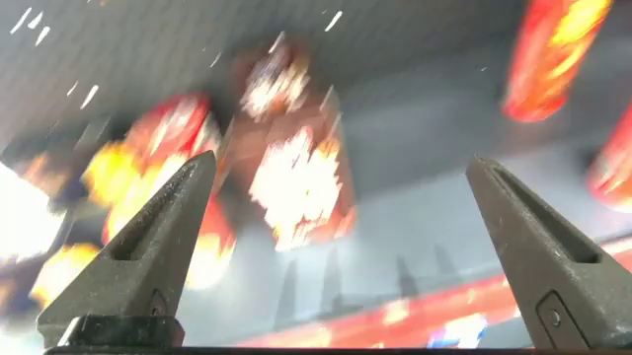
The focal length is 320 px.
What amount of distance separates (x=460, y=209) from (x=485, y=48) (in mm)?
259

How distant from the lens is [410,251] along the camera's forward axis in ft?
1.037

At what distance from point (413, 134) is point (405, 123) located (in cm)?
2.4

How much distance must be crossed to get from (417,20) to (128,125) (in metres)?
0.374

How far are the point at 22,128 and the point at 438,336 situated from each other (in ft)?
1.585

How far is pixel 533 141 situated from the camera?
38.7 centimetres

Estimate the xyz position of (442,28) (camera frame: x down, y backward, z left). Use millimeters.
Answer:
(-197, -412, -164)

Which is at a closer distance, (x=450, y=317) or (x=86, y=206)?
(x=450, y=317)

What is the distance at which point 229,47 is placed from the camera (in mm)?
361

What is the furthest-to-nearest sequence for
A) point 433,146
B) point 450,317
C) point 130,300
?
point 433,146 > point 450,317 > point 130,300

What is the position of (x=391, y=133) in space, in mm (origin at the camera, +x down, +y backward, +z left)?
(-64, -432, -102)

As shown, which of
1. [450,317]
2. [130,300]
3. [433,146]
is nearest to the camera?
[130,300]

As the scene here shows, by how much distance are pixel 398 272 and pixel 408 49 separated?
0.286m

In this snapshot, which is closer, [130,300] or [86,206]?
[130,300]

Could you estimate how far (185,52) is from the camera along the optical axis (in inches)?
13.89

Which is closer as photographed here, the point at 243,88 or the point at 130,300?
the point at 130,300

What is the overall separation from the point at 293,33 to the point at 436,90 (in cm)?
23.1

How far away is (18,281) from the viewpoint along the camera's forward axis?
281mm

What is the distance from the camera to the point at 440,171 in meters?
0.377

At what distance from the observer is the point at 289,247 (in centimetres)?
33.5

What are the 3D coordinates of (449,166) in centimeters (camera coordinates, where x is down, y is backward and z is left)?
(-1.9, -38.0, -15.8)

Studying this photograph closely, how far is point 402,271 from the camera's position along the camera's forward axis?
11.99 inches

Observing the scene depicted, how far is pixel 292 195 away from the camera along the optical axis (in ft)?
0.917
